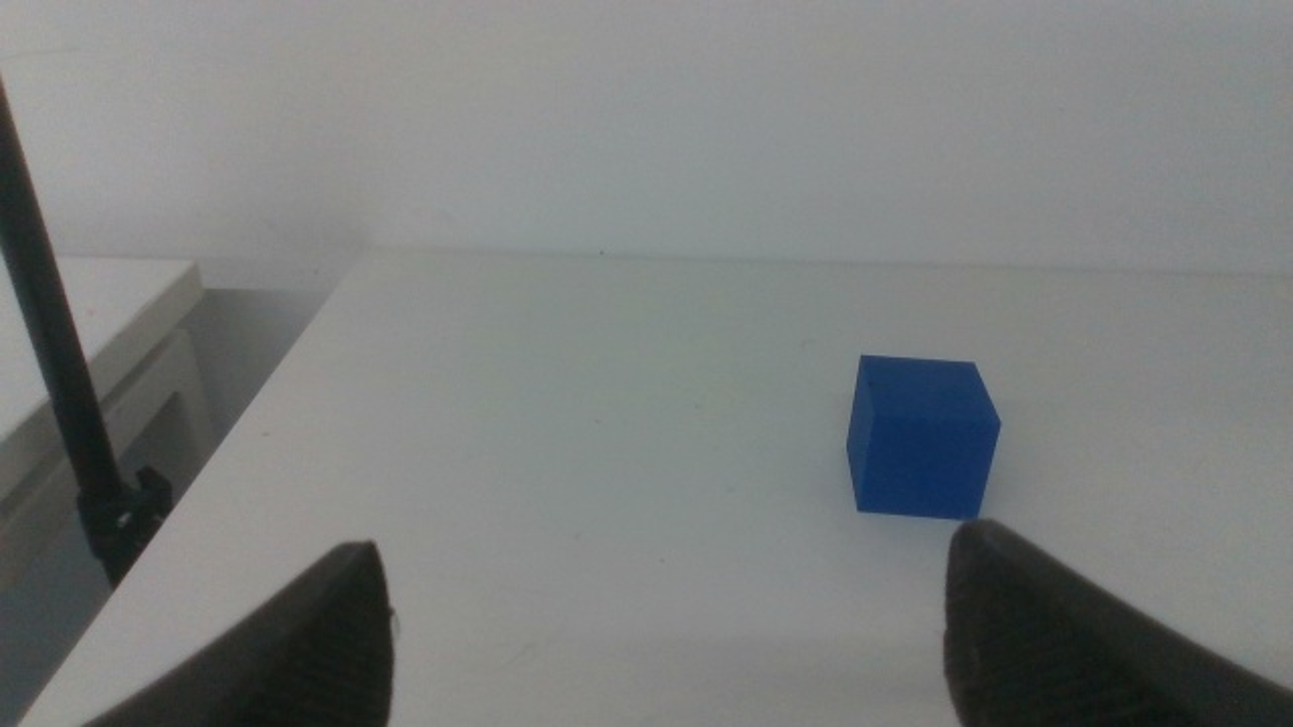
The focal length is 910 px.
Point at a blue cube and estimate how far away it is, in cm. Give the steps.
Pixel: (926, 423)
Edges: (916, 513), (929, 360)
Apparent size = sqrt((929 - 916)^2 + (513 - 360)^2) = 154 px
Real size: about 6.6 cm
Distance from the camera = focal length * real size / apparent size = 910 * 6.6 / 154 = 39.0 cm
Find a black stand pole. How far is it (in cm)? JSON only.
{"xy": [124, 511], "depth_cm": 42.0}
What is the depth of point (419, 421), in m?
0.452
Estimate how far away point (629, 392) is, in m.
0.477
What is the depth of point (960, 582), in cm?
11.3
